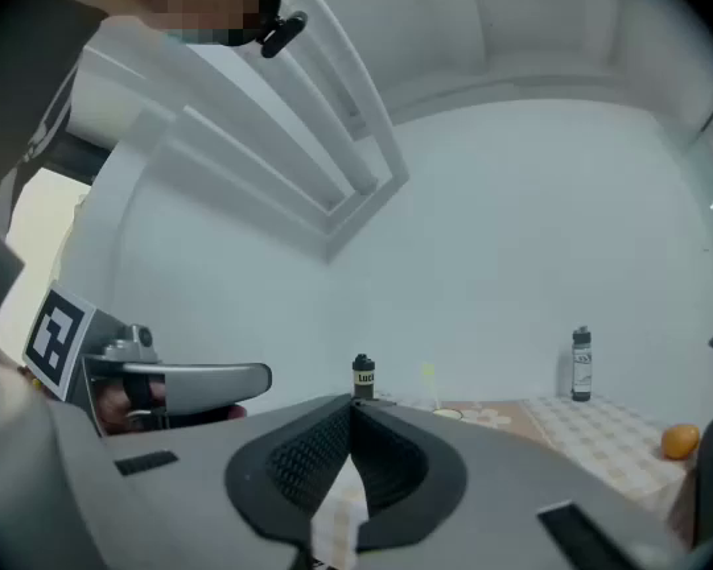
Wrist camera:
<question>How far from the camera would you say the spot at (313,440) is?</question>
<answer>roughly 6.3 cm</answer>
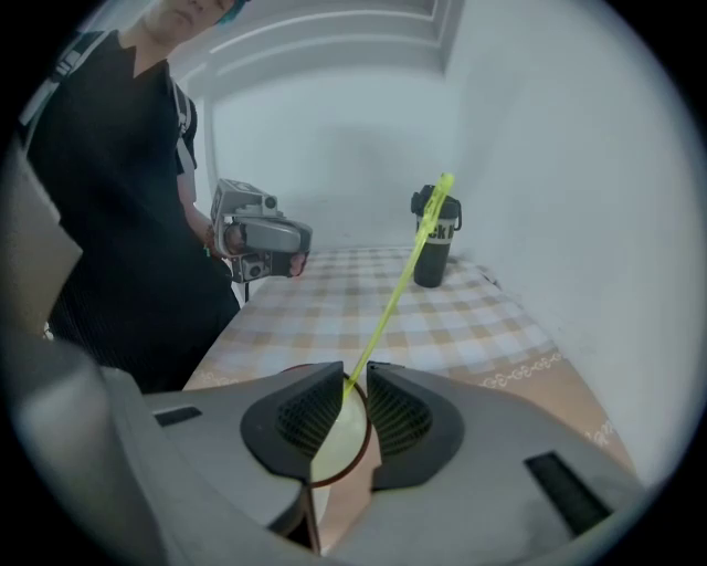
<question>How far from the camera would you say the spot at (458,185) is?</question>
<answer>roughly 46.9 cm</answer>
